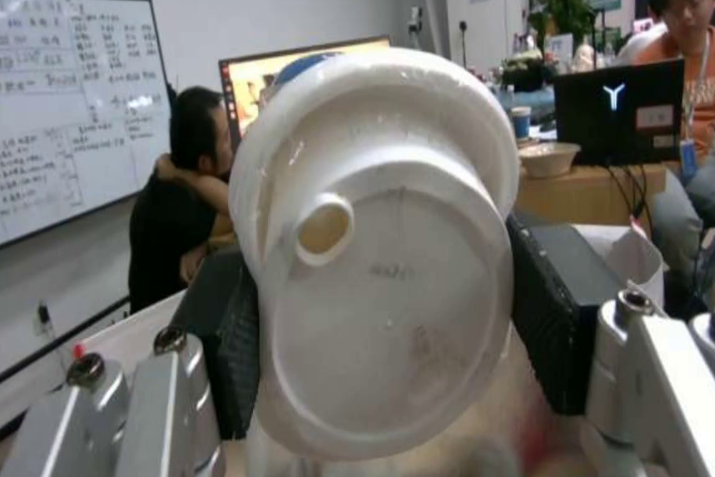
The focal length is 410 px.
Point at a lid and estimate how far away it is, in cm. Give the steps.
Position in the image: (382, 257)
Edges: (247, 267), (510, 241)
Apparent size = sqrt((510 - 247)^2 + (267 - 241)^2) = 264 px
Real size: about 6.5 cm
Depth = focal length * real size / apparent size = 410 * 6.5 / 264 = 10.1 cm
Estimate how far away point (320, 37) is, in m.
4.092
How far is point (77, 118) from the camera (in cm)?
207.2
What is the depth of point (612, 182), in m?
1.267
